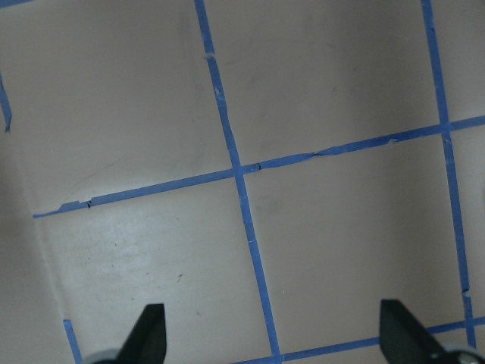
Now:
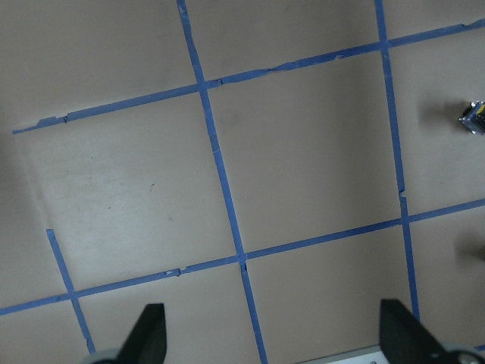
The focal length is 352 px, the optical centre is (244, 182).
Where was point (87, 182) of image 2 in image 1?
[109, 271]
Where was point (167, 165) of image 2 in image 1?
[196, 255]
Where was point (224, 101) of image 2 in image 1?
[262, 187]
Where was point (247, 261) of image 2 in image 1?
[283, 362]
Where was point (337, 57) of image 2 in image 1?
[391, 141]
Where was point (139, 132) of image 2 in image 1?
[168, 219]
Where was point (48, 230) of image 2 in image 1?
[65, 321]
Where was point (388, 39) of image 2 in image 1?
[450, 121]
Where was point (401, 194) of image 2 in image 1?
[465, 294]
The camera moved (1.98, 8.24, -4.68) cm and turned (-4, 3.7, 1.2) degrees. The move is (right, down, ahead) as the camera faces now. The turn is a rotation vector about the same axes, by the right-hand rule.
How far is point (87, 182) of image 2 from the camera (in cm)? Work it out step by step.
In image 1: (109, 271)
Lens distortion: small
Corrected for the turn = (109, 271) rotated by (4, -3.7, -1.2) degrees = (86, 250)
Disparity in y = 250 - 182 = 68 px
Pixels from centre = 250 - 182 = 68 px
Depth = (focal length · move down - pixels from centre · move ahead) / disparity = (352 · 8.24 - 68 · (-4.68)) / 68 = (2900.48 - (-318.24)) / 68 = 3218.72 / 68 = 47.3 cm
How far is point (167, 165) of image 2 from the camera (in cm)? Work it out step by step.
In image 1: (196, 255)
Lens distortion: small
Corrected for the turn = (196, 255) rotated by (4, -3.7, -1.2) degrees = (175, 232)
Disparity in y = 232 - 165 = 67 px
Pixels from centre = 232 - 182 = 50 px
Depth = (focal length · move down - pixels from centre · move ahead) / disparity = (352 · 8.24 - 50 · (-4.68)) / 67 = (2900.48 - (-234)) / 67 = 3134.48 / 67 = 46.8 cm
